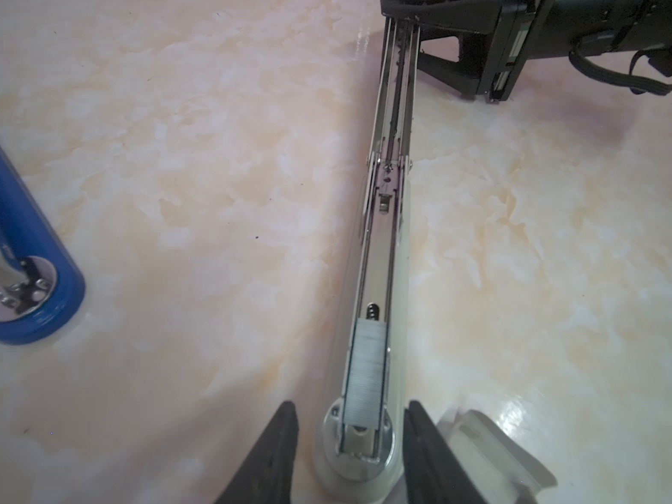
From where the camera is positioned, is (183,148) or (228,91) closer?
(183,148)

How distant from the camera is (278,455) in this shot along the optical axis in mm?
71

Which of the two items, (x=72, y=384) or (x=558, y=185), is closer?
(x=72, y=384)

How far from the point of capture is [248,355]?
0.440 ft

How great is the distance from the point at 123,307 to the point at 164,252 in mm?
30

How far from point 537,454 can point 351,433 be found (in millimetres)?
91

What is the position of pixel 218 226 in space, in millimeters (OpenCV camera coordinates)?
(-65, -13, 164)

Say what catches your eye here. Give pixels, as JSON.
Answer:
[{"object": "open stapler", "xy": [386, 228]}]

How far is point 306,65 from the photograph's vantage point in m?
0.241

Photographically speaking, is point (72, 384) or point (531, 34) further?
point (531, 34)

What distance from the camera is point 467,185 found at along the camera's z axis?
0.642 ft

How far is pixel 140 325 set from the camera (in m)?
0.136

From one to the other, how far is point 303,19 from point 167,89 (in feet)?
0.480

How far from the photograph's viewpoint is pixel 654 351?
152 mm

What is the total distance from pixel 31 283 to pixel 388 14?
252mm

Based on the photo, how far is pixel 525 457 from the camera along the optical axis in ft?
0.405

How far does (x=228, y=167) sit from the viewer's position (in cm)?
18.4

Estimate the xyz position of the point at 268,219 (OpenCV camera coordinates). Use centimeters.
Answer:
(-3.9, -1.8, 16.9)
